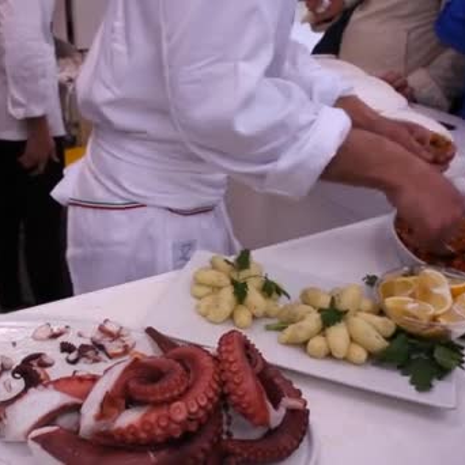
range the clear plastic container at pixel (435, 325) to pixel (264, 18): 48.4 centimeters
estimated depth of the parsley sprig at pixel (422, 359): 111.0 centimeters
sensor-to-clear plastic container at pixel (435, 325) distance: 111.9 centimeters
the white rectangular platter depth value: 114.5 centimeters
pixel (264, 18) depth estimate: 112.6 centimeters
